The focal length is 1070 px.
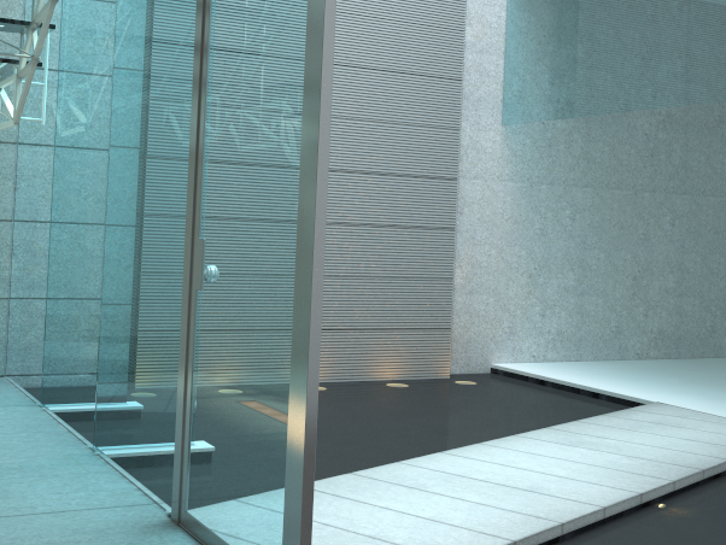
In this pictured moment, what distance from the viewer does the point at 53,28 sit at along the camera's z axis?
4.52m

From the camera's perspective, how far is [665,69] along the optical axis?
568 centimetres

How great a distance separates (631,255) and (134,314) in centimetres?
485

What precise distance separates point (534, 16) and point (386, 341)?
2.27 m

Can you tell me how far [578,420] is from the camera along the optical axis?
504 centimetres

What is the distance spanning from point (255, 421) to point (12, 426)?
2102 millimetres

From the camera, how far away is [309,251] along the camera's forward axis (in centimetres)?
233

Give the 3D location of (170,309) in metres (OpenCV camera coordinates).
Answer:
(-0.57, 0.11, 3.21)

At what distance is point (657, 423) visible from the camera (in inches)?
198

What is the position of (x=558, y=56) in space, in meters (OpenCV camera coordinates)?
(1.20, -1.33, 6.48)

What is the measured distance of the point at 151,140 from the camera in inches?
135

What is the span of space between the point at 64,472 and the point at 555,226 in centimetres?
441

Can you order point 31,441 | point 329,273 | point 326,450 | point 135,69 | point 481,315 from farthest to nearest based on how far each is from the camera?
point 481,315, point 329,273, point 326,450, point 31,441, point 135,69

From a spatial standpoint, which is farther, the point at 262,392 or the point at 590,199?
the point at 590,199

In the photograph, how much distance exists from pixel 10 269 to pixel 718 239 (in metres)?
5.09

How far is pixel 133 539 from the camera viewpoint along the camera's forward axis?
2.90 m

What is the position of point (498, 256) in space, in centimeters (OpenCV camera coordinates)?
(90, -11, 705)

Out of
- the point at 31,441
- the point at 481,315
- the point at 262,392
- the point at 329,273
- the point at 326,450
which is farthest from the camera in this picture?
the point at 481,315

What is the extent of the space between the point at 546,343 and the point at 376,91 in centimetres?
216

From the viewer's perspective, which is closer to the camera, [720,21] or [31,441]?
[31,441]

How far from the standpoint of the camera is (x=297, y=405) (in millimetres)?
2369

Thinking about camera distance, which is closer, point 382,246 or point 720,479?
point 720,479

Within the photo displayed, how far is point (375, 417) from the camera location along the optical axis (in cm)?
522
